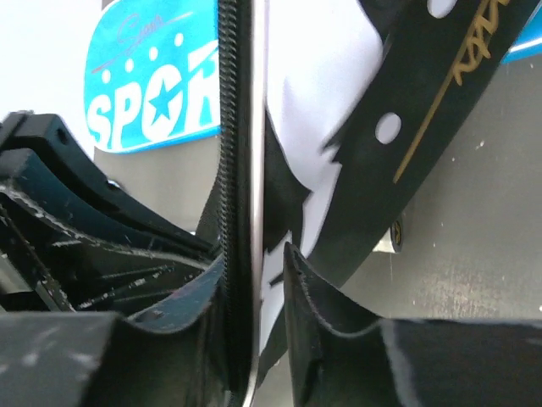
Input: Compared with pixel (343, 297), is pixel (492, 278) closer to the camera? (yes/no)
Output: no
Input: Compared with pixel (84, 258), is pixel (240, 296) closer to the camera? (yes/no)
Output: yes
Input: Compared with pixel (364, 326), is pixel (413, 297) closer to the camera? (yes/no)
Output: no
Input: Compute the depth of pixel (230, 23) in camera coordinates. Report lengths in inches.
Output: 3.0
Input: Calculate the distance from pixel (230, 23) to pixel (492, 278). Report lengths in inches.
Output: 9.3
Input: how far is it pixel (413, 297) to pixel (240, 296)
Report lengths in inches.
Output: 7.9
